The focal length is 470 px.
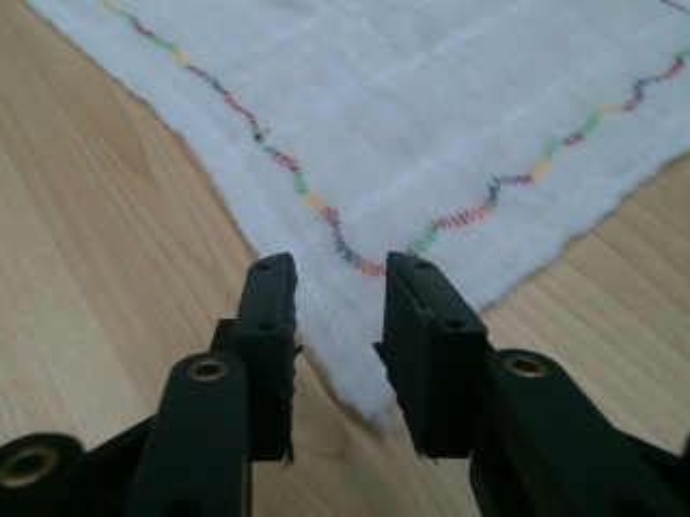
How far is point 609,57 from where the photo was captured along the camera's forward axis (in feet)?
0.739

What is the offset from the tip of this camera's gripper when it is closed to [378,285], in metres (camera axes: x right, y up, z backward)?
(0.012, -0.002, -0.040)

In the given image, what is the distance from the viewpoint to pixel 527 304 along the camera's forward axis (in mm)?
155

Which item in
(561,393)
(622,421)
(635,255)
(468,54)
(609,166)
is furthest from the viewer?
(468,54)

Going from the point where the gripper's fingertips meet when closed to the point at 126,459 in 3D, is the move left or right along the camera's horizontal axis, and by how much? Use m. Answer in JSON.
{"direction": "left", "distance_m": 0.027}

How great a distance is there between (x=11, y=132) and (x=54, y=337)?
0.311 feet

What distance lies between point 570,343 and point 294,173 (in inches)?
4.22

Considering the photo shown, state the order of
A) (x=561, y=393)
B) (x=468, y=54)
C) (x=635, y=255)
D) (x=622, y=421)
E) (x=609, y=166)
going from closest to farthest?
(x=561, y=393) → (x=622, y=421) → (x=635, y=255) → (x=609, y=166) → (x=468, y=54)

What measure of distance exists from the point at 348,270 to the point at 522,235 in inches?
2.48

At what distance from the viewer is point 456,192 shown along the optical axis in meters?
0.176

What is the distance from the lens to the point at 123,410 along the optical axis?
12.5 centimetres

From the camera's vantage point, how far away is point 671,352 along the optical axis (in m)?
0.151

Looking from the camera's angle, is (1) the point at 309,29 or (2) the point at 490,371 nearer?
(2) the point at 490,371

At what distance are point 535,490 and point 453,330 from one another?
24mm

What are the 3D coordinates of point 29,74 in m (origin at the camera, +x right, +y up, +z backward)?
(-0.137, 0.080, -0.190)

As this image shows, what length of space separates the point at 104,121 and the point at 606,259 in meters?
0.193

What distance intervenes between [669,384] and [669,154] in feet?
0.322

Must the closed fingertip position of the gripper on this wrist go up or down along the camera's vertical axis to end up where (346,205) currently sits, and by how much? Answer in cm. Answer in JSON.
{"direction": "up", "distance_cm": 2.5}

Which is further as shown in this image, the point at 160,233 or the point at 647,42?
the point at 647,42

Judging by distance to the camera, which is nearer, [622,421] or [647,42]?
[622,421]

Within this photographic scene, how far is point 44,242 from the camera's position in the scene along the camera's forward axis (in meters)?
0.149

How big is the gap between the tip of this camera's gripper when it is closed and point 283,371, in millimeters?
43

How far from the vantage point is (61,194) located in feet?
0.524

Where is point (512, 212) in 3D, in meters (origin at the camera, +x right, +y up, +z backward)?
(0.059, 0.017, -0.174)

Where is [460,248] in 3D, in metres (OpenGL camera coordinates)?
(0.039, 0.003, -0.163)

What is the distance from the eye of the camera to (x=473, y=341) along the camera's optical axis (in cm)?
7.3

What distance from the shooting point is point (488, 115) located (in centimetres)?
19.9
